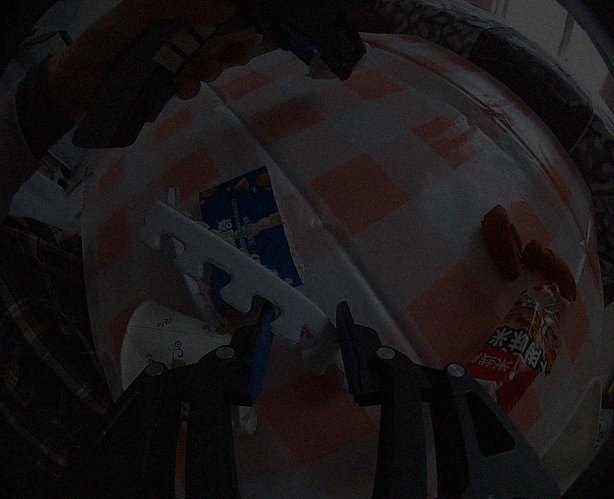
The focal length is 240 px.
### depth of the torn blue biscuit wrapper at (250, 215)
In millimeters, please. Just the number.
147

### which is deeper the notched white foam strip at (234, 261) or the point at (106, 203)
point at (106, 203)

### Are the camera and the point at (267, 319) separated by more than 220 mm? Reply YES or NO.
NO.

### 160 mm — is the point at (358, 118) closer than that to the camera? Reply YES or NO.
NO.

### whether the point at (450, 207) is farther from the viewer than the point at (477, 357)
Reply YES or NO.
YES.

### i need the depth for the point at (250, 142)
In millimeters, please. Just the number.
200

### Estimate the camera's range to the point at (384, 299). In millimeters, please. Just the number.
140

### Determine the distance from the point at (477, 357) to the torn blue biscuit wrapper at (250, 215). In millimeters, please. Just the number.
180

